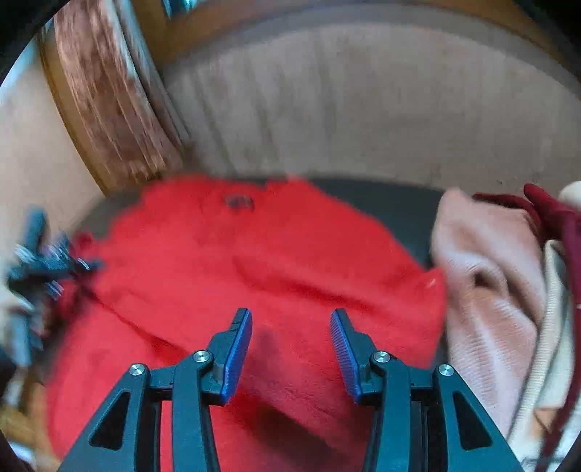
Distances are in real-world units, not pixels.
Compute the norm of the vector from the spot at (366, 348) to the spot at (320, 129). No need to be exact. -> 471 millimeters.
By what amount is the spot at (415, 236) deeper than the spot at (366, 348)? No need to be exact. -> 125 millimeters.
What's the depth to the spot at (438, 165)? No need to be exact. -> 394 millimeters.
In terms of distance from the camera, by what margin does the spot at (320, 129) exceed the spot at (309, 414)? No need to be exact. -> 327 millimeters.
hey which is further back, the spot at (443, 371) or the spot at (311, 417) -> The spot at (311, 417).
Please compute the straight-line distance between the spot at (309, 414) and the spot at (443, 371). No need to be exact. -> 86 millimeters.
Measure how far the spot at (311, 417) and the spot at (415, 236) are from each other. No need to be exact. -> 196 millimeters.
